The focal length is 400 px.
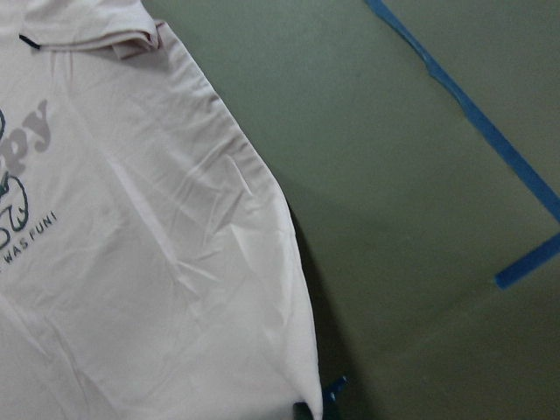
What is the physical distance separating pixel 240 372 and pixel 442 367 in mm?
144

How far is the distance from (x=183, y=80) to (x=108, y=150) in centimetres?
9.5

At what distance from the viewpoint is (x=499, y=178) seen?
274mm

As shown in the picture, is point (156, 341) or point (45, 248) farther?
point (45, 248)

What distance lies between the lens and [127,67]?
1.244ft

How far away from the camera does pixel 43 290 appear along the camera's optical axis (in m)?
0.367

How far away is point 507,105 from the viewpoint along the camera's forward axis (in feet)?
0.914

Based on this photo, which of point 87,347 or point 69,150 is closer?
point 87,347

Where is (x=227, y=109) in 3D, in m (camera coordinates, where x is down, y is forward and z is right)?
(-0.083, 0.342, -0.046)

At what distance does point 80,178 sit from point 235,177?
0.157 metres

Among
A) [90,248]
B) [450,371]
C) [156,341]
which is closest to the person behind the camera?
[450,371]

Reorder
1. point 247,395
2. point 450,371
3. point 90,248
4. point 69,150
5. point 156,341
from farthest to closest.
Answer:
point 69,150
point 90,248
point 156,341
point 247,395
point 450,371

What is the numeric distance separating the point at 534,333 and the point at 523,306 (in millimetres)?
17

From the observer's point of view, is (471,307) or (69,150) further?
(69,150)

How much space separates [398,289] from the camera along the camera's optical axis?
28.4cm

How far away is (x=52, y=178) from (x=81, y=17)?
0.537 feet

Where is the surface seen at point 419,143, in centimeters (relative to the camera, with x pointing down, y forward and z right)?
(-4.8, 29.3, 10.0)

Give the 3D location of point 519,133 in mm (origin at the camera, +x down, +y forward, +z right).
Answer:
(-51, 274, 162)

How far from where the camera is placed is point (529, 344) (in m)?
0.254

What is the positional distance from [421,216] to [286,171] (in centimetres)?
10.7

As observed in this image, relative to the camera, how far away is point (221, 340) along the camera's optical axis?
313 mm

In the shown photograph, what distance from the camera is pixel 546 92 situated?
0.273 m

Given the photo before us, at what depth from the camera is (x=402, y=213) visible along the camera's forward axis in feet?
0.952
